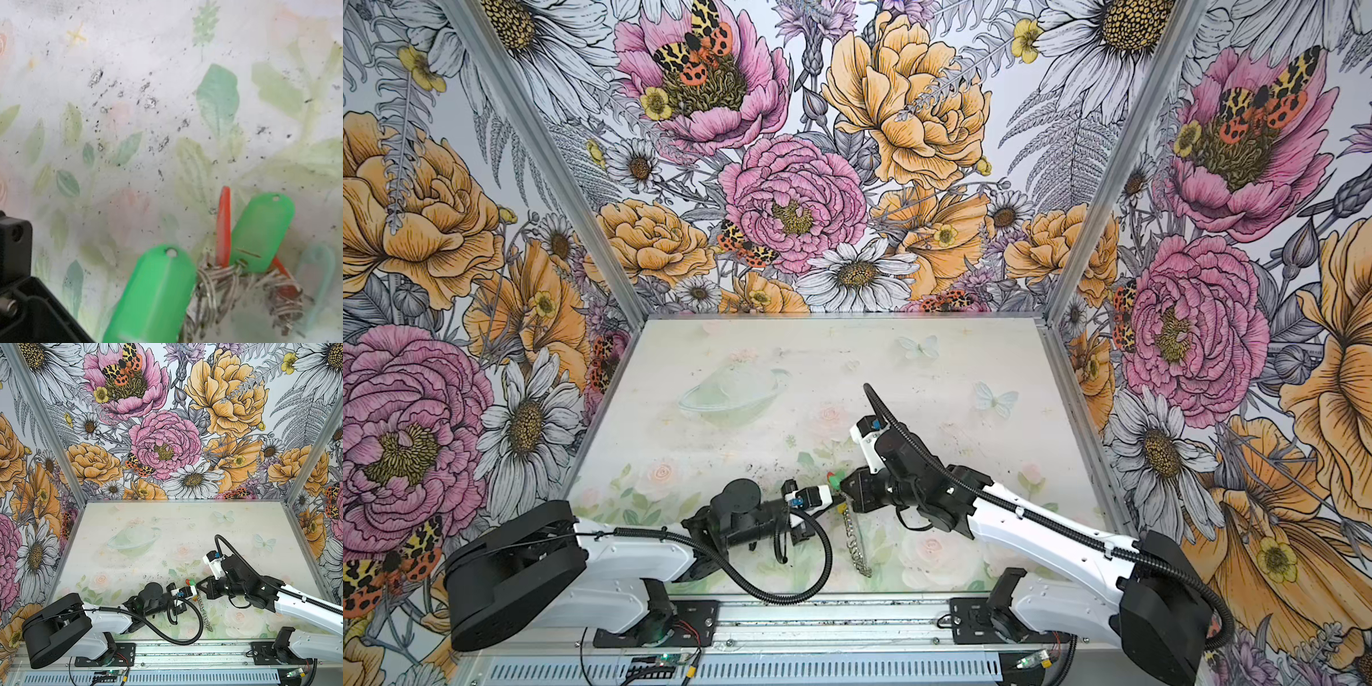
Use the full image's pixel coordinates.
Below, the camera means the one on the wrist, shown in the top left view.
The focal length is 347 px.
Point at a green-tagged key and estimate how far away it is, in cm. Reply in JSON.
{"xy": [150, 311], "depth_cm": 11.5}
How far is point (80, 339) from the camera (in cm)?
14.1
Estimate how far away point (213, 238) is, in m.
0.230
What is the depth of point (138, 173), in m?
0.274
